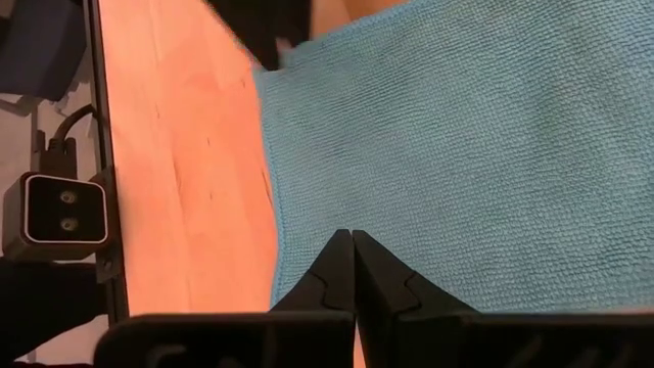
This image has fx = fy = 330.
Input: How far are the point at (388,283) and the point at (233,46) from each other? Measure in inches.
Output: 7.8 inches.
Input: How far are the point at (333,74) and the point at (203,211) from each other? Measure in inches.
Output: 4.4 inches.
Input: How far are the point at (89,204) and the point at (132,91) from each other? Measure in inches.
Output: 3.7 inches.
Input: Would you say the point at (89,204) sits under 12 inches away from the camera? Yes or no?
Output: Yes.
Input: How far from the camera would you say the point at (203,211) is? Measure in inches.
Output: 8.0 inches.
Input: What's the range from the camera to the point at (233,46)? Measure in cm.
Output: 21.7 centimetres.
